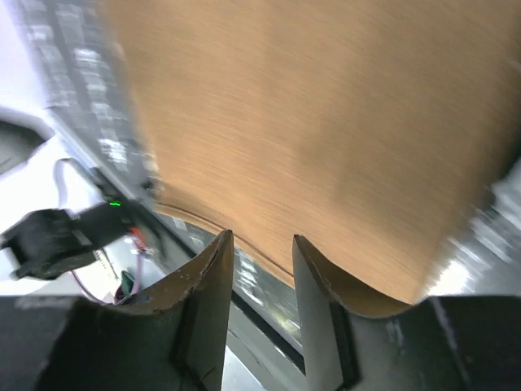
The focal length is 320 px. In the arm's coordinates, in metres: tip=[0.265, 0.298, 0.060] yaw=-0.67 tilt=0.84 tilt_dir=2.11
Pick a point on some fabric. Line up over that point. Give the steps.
Fabric: at (348, 125)
Spot straight below the gripper: (324, 198)
Error right in the image ≈ 0.010 m
Error up in the image ≈ 0.046 m
Image right, in the arm's axes = (cos(yaw), sin(yaw)) = (cos(-0.67), sin(-0.67)) = (0.784, -0.621)
Image up, in the arm's axes = (-sin(yaw), cos(yaw)) = (0.621, 0.784)
Move = error right · image right + error up · image up = 0.010 · (0.784, -0.621) + 0.046 · (0.621, 0.784) = (0.036, 0.030) m
Goal = tip + move = (0.265, 0.298) + (0.036, 0.030) = (0.301, 0.328) m
Distance to move = √(0.036² + 0.030²) = 0.047 m
Lined up before moving (within 0.02 m)? 0.047 ≥ 0.02, so no
